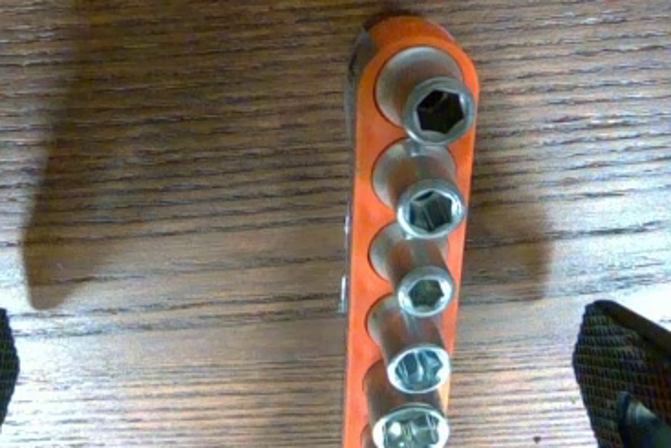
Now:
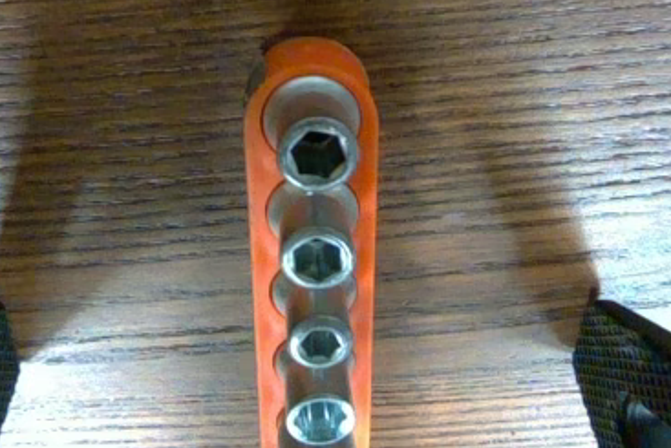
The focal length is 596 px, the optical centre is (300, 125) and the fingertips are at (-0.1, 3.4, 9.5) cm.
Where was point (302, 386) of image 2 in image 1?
[399, 338]
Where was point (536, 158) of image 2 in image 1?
[608, 131]
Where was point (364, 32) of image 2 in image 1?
[457, 12]
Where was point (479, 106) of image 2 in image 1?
[559, 83]
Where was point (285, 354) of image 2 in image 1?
[383, 307]
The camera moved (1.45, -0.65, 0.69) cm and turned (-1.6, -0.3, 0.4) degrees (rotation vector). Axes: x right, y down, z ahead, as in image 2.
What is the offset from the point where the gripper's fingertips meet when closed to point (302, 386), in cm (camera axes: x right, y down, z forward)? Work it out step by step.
In image 1: (399, 338)
Lens distortion: small
Corrected for the turn = (399, 338) rotated by (1.6, 0.3, -0.4) degrees = (403, 319)
Shift in x = 403 - 302 = 101 px
Pixels from centre = 403 - 300 = 103 px
Depth = (focal length * move right - pixels from centre * move ahead) / shift = (596 * 1.45 - 103 * 0.69) / 101 = (864.2 - 71.07) / 101 = 793.13 / 101 = 7.9 cm
Right of the camera = (x - centre x) * depth / focal length = (302 - 300) * 7.9 / 596 = 0.0 cm
Down from the camera = (y - centre y) * depth / focal length = (386 - 125) * 7.9 / 596 = 3.5 cm
Offset = (right, down, depth) - fingertips = (0.0, 3.5, 7.9) - (-0.1, 3.4, 9.5) = (0.1, 0.1, -1.6) cm
Between the fingers? yes
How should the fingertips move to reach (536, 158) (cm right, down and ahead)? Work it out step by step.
In image 1: (608, 131)
Lens distortion: small
Corrected for the turn = (608, 131) rotated by (1.6, 0.3, -0.4) degrees = (612, 112)
Shift in x = 612 - 536 = 76 px
Pixels from centre = 612 - 300 = 312 px
Depth = (focal length * move right - pixels from centre * move ahead) / shift = (596 * 1.45 - 312 * 0.69) / 76 = (864.2 - 215.28) / 76 = 648.92 / 76 = 8.5 cm
Right of the camera = (x - centre x) * depth / focal length = (536 - 300) * 8.5 / 596 = 3.4 cm
Down from the camera = (y - centre y) * depth / focal length = (158 - 125) * 8.5 / 596 = 0.5 cm
Offset = (right, down, depth) - fingertips = (3.4, 0.5, 8.5) - (-0.1, 3.4, 9.5) = (3.5, -2.9, -1.0) cm
Between the fingers? no
